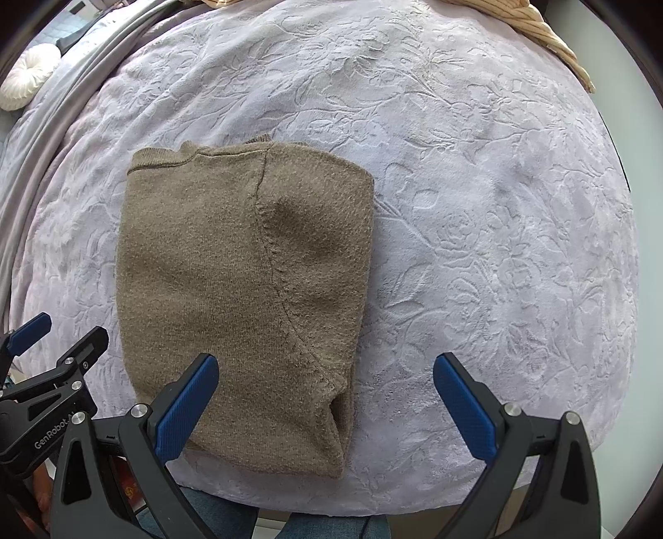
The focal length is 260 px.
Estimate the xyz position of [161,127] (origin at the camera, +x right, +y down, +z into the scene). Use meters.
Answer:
(-0.198, -0.186, 0.219)

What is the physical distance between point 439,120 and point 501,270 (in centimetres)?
16.1

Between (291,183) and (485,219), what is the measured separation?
0.171 metres

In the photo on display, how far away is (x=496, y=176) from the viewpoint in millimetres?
197

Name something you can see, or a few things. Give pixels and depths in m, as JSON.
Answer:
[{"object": "bedspread", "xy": [497, 248], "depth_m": 0.193}, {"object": "sweater", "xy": [232, 299], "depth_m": 0.165}]

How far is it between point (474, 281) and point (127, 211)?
0.308 meters

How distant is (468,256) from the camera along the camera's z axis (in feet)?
0.636

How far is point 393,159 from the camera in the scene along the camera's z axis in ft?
0.664

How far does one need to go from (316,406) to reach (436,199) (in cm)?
19.0

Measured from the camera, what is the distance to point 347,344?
0.533 feet

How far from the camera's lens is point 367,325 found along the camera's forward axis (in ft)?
0.633

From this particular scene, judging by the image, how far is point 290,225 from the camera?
0.165 metres

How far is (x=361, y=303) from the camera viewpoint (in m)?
0.168

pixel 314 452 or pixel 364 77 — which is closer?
pixel 314 452

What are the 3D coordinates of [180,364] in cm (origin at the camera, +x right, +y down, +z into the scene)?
(-10.9, 6.1, 16.3)

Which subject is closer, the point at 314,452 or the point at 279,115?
the point at 314,452

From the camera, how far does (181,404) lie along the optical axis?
70 millimetres
